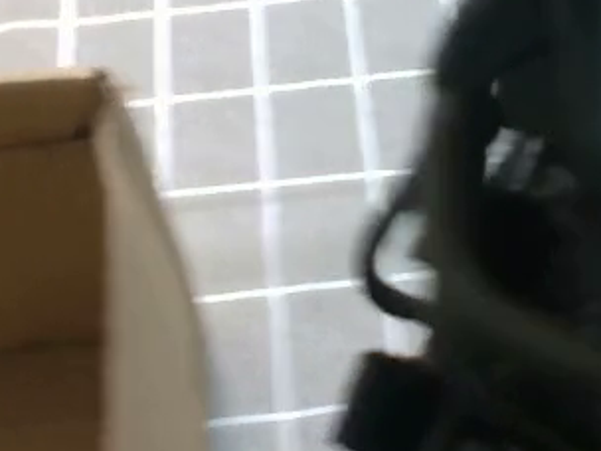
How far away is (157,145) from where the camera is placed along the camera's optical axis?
0.46 meters

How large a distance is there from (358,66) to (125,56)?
9.3 cm

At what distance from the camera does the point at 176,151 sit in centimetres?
45.5

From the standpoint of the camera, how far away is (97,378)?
0.40m

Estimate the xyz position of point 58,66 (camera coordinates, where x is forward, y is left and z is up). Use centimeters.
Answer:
(48.6, 9.5, 6.2)

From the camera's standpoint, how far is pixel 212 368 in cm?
40.1

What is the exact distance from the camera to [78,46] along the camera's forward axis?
1.610 ft

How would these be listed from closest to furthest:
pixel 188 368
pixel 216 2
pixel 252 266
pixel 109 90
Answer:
pixel 109 90
pixel 188 368
pixel 252 266
pixel 216 2

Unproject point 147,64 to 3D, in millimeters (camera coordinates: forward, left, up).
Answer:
(482, 60, 63)

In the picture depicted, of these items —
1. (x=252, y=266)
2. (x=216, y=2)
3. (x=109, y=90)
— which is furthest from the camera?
(x=216, y=2)

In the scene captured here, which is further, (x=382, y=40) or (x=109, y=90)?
(x=382, y=40)

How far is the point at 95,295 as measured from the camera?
375 millimetres

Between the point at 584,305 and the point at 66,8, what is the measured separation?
0.43 metres

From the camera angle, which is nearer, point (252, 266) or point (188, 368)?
point (188, 368)

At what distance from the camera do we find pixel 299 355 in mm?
400

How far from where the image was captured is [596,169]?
0.09m

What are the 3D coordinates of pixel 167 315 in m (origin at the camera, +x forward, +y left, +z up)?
(0.335, 0.037, -0.025)

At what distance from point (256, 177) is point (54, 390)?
0.351 feet

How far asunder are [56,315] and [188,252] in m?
0.06

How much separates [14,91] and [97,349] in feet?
0.43

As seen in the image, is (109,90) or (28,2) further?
(28,2)

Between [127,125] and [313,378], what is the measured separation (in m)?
0.12

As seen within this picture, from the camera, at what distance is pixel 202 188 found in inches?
17.48
